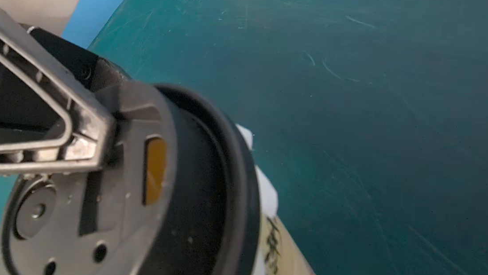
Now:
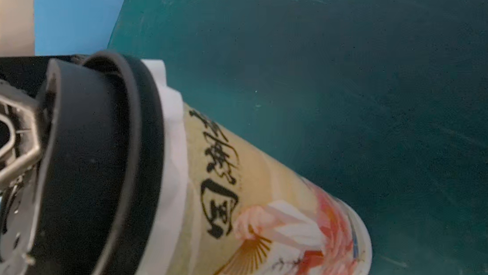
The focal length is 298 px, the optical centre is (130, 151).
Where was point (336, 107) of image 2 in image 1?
[327, 179]
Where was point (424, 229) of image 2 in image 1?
out of view
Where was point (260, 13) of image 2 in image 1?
[275, 61]
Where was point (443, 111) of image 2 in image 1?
[419, 217]
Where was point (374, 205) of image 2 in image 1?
out of view
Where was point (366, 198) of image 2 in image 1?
[335, 272]
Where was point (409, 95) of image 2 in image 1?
[394, 192]
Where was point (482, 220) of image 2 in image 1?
out of view
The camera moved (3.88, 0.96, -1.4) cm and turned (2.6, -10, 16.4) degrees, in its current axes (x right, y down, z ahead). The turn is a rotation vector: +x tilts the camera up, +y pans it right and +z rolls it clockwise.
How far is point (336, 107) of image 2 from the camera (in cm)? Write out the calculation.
Same point in image 1: (327, 179)
Lens distortion: small
With the camera's turn undone = (327, 179) rotated by (-2.6, 10, -16.4) degrees = (414, 124)
Disparity in x = 414 − 336 = 78 px
Pixels from centre = 414 − 130 = 284 px
Depth = (focal length × move right − pixels from centre × move ahead) / disparity = (298 × 3.88 − 284 × (-1.4)) / 78 = (1156.24 − (-397.6)) / 78 = 1553.84 / 78 = 19.9 cm
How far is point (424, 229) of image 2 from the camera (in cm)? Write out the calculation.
Same point in image 1: out of view, so can't triangulate
Estimated depth ≈ 15.2 cm
